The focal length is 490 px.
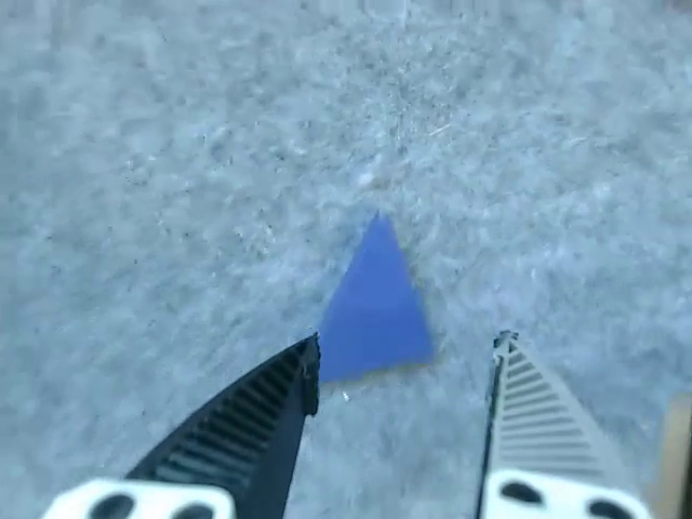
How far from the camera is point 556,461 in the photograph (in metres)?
0.08

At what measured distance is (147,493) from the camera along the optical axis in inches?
2.86

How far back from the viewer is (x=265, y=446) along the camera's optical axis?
0.288ft

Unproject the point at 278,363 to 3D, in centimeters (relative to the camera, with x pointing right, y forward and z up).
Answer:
(-1.5, 11.3, -2.4)

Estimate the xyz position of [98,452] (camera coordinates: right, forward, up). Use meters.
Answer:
(-0.103, 0.205, -0.081)

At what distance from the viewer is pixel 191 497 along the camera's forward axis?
0.07 m

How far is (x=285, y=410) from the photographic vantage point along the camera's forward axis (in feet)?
0.33

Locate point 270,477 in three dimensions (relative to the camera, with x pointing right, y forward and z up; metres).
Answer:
(-0.014, 0.092, -0.041)

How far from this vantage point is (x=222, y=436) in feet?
0.29

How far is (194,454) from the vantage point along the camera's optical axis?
0.08 metres

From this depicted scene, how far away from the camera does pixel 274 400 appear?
0.330ft

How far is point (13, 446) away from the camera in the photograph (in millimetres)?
211

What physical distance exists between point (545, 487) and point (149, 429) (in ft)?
0.55

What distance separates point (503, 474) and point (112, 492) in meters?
0.06
